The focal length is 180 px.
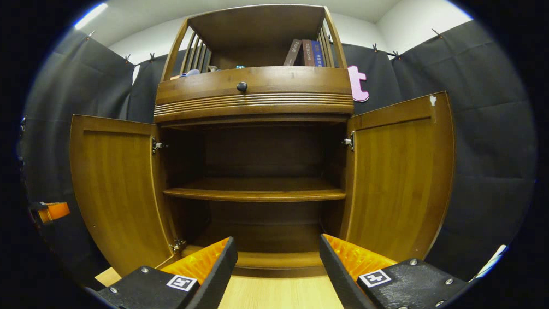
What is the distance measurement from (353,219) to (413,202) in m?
0.247

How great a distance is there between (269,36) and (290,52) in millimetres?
215

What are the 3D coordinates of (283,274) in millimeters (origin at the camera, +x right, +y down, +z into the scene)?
(35, 514, 521)

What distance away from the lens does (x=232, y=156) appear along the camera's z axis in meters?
0.878

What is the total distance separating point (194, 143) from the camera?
2.501 feet

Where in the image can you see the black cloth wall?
[475,120]

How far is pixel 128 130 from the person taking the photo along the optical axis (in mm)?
347

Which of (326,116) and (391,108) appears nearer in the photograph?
(391,108)

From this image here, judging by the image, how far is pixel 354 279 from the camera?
0.225ft

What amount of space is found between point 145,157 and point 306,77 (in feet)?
1.756

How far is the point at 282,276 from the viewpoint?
1.698 ft

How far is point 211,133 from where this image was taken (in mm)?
876

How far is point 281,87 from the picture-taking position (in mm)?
435

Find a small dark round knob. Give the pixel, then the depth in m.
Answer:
[241, 86], 0.418 m

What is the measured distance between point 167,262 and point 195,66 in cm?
97.5

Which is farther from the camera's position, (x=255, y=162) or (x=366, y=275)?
(x=255, y=162)

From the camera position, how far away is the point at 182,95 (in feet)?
1.433

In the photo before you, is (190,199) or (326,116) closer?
(326,116)

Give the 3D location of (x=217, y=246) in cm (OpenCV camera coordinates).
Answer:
(-4.6, 8.5, 11.9)
